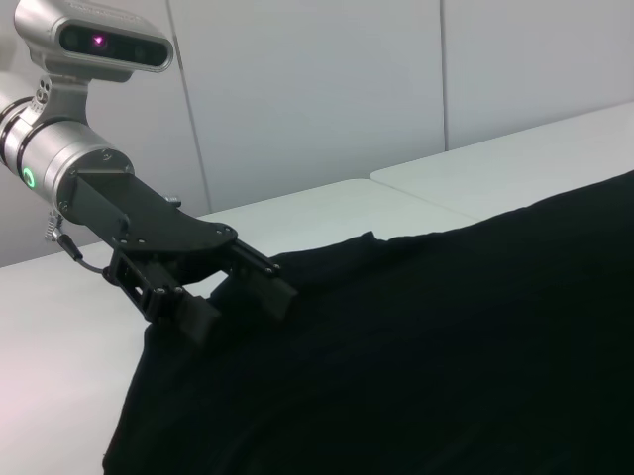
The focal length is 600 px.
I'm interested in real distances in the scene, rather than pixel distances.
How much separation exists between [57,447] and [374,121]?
0.714 meters

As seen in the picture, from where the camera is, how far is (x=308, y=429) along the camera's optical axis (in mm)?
381

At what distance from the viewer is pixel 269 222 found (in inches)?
30.69

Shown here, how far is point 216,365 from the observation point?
464 millimetres

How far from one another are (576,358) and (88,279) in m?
0.513

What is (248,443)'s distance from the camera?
0.378 m

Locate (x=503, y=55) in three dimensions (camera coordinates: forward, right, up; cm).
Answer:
(104.1, 31.0, 31.6)

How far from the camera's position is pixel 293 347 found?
46.9 cm

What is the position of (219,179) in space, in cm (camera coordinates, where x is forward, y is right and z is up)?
(90.8, -15.8, 9.0)

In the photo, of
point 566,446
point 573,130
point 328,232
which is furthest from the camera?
point 573,130

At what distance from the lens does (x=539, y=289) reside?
19.87 inches

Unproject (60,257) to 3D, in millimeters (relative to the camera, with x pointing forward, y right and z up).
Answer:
(759, -330, -23)

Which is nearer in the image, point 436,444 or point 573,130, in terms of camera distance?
point 436,444

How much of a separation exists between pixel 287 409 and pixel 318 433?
35 millimetres

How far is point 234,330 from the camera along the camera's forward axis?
512mm

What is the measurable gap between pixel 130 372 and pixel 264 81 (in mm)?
538

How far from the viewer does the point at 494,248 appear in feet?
1.919

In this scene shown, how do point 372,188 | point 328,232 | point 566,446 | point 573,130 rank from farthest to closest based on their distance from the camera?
point 573,130
point 372,188
point 328,232
point 566,446

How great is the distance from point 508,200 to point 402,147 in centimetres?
31.2

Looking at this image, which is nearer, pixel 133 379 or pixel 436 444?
pixel 436 444

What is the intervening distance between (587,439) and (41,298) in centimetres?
54.8

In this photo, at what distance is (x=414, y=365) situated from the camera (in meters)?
0.430

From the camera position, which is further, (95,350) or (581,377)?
(95,350)
